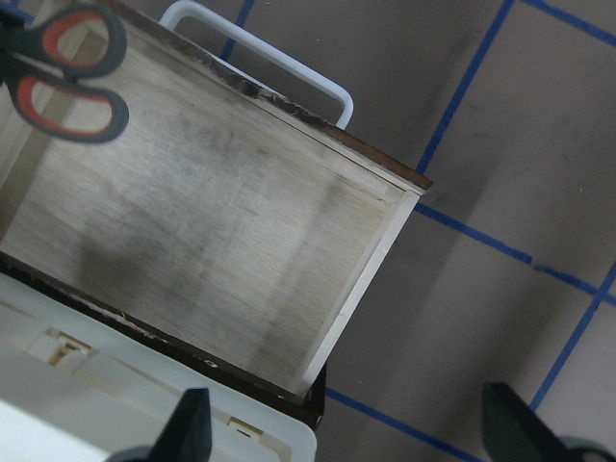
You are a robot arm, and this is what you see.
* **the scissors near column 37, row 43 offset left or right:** 0.185 m to the left
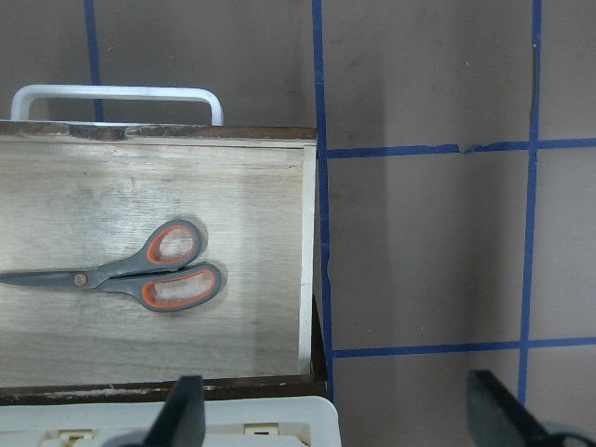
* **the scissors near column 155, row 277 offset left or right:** 0.137 m to the left
